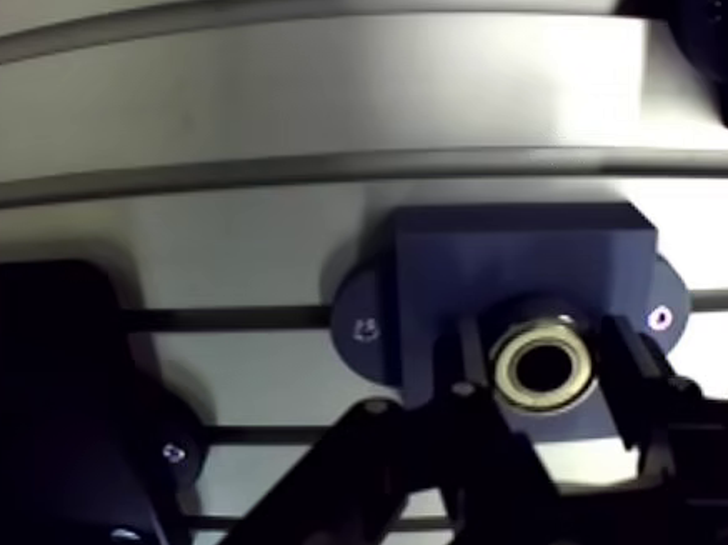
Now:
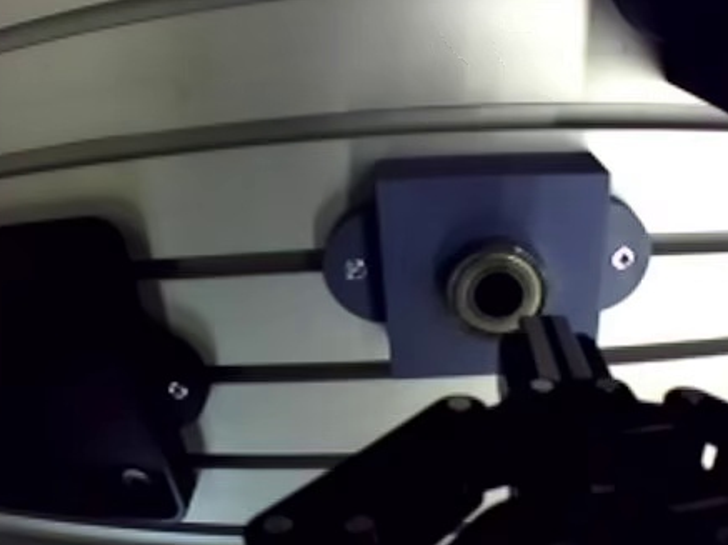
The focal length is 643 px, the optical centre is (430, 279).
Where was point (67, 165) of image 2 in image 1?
[49, 201]
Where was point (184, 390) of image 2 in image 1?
[180, 453]
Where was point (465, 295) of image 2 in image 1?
[506, 369]
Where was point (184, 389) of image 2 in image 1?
[180, 451]
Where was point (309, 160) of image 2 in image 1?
[323, 206]
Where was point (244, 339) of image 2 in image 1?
[245, 398]
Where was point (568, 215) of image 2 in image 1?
[617, 276]
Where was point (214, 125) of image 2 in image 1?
[215, 161]
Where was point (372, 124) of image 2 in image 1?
[396, 165]
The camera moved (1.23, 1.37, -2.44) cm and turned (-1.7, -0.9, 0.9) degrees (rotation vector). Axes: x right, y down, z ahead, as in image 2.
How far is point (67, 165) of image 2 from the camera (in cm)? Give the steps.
Same point in image 1: (49, 201)
Lens distortion: too large to triangulate
Depth ~ 21.7 cm
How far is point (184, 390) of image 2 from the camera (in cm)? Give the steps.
Same point in image 1: (180, 453)
Lens distortion: too large to triangulate
Depth ~ 24.8 cm
